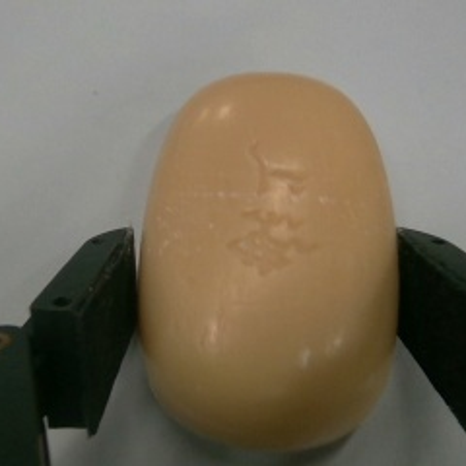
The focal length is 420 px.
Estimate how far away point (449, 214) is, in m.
0.115
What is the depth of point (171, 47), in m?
0.141
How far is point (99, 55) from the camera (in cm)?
14.1
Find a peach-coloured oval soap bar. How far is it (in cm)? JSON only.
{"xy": [270, 257], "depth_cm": 7.7}
